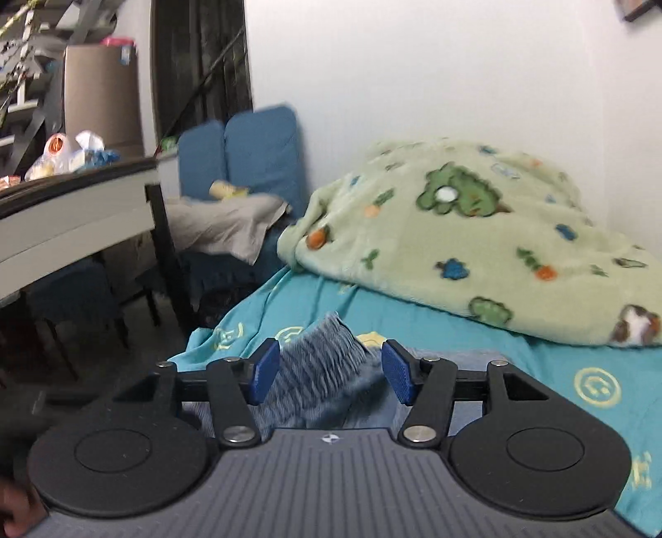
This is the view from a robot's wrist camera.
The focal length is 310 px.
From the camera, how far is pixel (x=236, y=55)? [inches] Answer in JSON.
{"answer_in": 48.3}
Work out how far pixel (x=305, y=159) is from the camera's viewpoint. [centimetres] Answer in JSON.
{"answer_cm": 121.0}
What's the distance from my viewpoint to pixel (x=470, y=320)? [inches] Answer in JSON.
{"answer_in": 17.5}
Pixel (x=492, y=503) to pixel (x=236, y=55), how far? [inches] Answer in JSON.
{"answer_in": 67.5}
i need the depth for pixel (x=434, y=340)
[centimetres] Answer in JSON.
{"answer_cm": 41.8}
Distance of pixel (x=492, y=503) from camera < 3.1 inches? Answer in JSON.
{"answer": true}
